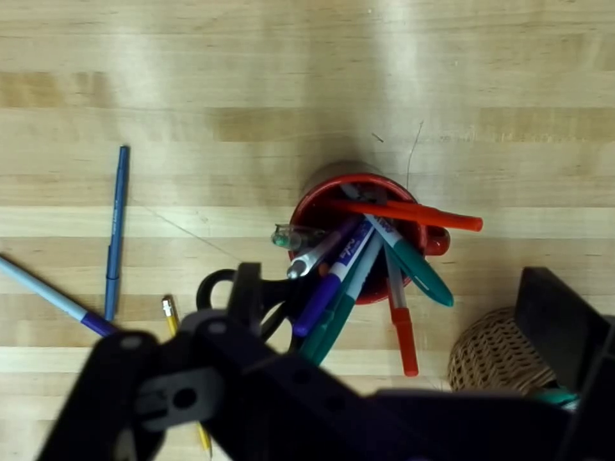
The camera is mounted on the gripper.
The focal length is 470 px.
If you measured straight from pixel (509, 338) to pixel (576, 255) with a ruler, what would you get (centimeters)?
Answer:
9.4 cm
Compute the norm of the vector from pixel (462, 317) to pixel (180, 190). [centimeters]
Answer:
26.4 cm
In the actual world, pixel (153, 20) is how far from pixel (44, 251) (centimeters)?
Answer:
21.1 cm
